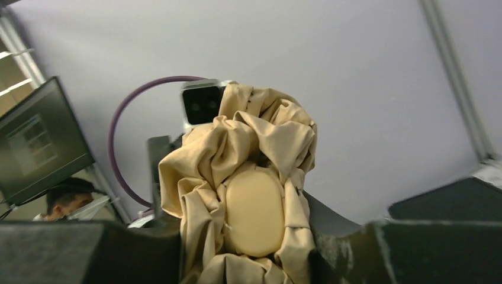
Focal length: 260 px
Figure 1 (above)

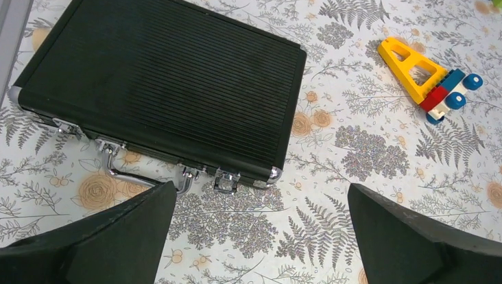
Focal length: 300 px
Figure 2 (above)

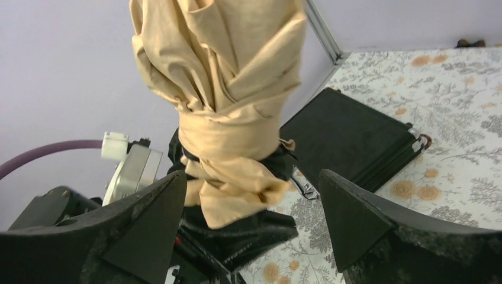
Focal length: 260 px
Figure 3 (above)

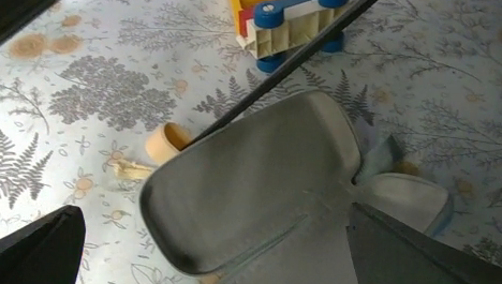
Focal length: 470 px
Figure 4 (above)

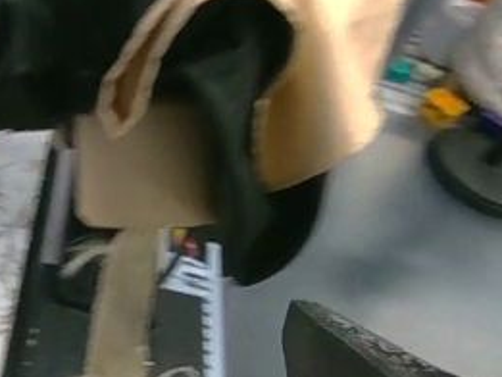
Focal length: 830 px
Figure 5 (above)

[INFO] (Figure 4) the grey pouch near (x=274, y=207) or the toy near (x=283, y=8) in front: grey pouch
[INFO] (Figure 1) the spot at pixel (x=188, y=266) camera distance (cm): 6
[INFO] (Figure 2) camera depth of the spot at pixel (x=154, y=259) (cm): 12
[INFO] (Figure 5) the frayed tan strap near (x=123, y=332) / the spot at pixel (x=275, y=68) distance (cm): 7
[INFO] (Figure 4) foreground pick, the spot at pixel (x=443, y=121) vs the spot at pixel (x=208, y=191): spot at pixel (x=208, y=191)
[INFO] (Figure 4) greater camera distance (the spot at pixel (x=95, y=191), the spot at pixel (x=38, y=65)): spot at pixel (x=38, y=65)
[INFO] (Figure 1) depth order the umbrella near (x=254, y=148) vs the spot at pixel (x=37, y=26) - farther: spot at pixel (x=37, y=26)
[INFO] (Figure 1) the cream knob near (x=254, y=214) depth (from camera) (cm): 8
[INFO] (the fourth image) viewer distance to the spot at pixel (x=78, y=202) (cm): 36
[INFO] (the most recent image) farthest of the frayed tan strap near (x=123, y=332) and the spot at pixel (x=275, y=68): frayed tan strap near (x=123, y=332)
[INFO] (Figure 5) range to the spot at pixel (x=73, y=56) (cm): 13
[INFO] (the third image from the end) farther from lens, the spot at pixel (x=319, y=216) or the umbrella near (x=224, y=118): spot at pixel (x=319, y=216)
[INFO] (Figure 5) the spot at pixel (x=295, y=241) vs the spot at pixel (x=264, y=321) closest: spot at pixel (x=295, y=241)
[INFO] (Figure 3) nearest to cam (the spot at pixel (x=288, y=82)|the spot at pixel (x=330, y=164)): spot at pixel (x=288, y=82)
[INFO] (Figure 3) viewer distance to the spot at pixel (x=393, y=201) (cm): 46
